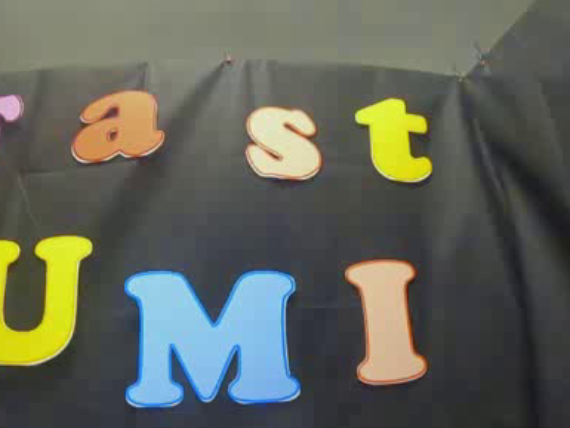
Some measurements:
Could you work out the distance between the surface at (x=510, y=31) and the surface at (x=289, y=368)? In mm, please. I get 1088 millimeters.
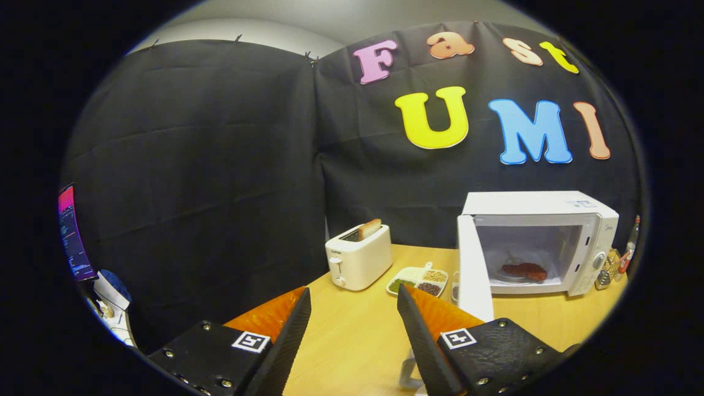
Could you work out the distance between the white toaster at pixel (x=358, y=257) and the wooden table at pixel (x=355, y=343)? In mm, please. I get 240 millimeters.
